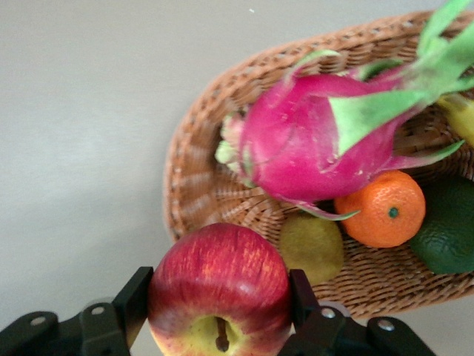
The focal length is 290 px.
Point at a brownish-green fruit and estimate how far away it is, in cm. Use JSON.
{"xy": [311, 248], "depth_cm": 25.1}
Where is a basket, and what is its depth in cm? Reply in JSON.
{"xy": [192, 170], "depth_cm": 24.9}
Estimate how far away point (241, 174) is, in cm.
24.1
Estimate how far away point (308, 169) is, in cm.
19.5
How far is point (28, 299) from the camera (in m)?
0.34
